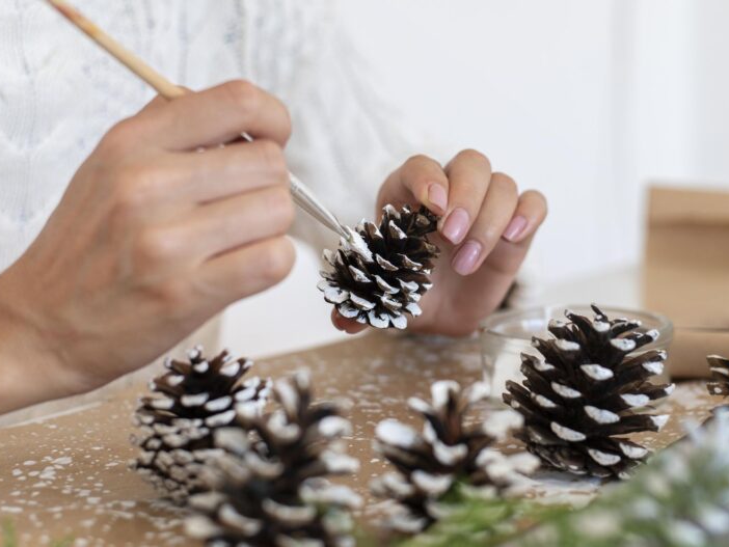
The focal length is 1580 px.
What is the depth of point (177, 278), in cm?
56.8
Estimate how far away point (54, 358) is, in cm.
59.6
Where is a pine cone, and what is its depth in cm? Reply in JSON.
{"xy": [590, 395], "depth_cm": 59.2}
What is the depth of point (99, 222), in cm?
57.6
